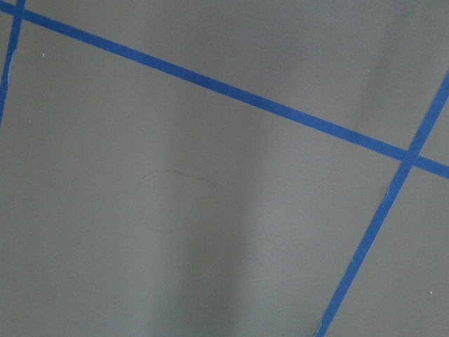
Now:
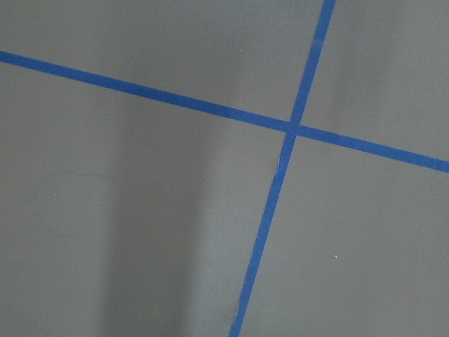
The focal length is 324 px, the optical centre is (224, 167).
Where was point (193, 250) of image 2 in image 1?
[282, 263]
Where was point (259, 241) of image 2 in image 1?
[353, 265]
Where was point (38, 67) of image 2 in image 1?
[157, 66]
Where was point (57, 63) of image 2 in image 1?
[175, 64]
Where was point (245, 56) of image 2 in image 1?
[372, 77]
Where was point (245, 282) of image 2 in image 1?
[331, 303]
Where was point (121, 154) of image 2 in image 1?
[225, 161]
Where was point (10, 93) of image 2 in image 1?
[126, 88]
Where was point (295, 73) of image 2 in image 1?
[423, 101]
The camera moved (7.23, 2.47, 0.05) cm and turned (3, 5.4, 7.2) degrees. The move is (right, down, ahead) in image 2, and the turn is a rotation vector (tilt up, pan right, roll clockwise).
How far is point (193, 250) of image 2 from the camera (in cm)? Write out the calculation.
Same point in image 1: (282, 263)
Lens distortion: small
Without the rotation = (282, 263) rotated by (-3, -5.4, -7.2) degrees = (264, 274)
Shift in x = 264 - 193 = 71 px
Pixels from centre = 264 - 224 = 40 px
Depth = (focal length * move right - pixels from centre * move ahead) / shift = (324 * 7.23 - 40 * 0.05) / 71 = (2342.52 - 2) / 71 = 2340.52 / 71 = 33.0 cm
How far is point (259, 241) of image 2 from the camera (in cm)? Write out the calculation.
Same point in image 1: (353, 265)
Lens distortion: small
Without the rotation = (353, 265) rotated by (-3, -5.4, -7.2) degrees = (333, 265)
Shift in x = 333 - 259 = 74 px
Pixels from centre = 333 - 224 = 109 px
Depth = (focal length * move right - pixels from centre * move ahead) / shift = (324 * 7.23 - 109 * 0.05) / 74 = (2342.52 - 5.45) / 74 = 2337.07 / 74 = 31.6 cm
